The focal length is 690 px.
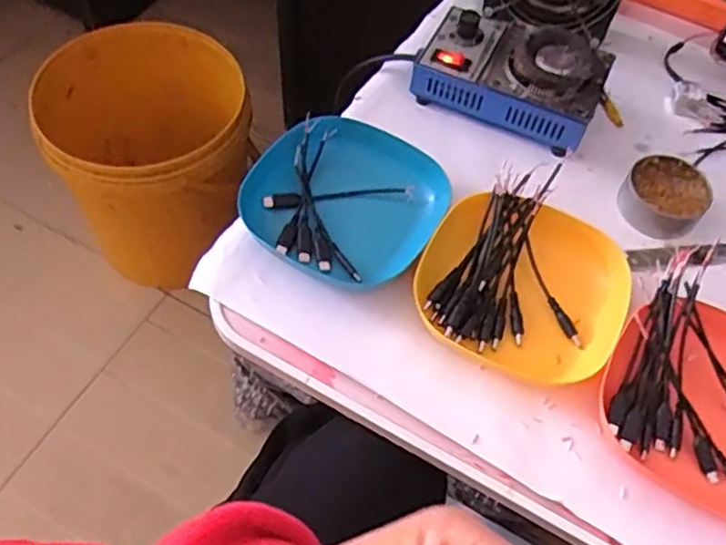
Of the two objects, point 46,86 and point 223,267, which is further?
point 46,86

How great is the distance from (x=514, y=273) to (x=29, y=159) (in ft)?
3.950

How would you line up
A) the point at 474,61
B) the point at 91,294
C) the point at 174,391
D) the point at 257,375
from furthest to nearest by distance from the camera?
the point at 91,294 > the point at 174,391 > the point at 257,375 > the point at 474,61

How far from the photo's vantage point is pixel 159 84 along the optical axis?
3.664 ft

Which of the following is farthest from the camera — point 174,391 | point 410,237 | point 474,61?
point 174,391

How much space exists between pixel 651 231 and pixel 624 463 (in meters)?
0.194

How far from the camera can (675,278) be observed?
473 mm

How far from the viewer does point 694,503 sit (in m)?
0.430

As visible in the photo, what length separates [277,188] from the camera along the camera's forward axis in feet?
1.740

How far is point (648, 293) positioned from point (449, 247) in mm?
137

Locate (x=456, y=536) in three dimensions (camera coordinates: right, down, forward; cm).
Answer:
(3.1, 8.7, 22.8)

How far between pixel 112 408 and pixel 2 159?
0.663 m

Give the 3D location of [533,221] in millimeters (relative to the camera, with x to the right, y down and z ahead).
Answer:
(126, -37, 513)

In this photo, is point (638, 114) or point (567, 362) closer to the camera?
point (567, 362)

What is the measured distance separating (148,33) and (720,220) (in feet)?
2.678

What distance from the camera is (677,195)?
54.6 centimetres

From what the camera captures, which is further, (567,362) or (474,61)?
(474,61)

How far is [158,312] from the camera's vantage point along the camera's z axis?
1064 millimetres

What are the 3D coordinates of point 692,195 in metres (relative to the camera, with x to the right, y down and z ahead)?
(0.259, -0.061, 0.546)

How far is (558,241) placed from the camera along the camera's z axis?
51.0 centimetres

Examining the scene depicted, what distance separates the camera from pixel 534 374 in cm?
47.1

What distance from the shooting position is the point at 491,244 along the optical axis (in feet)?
1.646

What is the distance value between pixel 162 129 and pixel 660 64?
32.85 inches
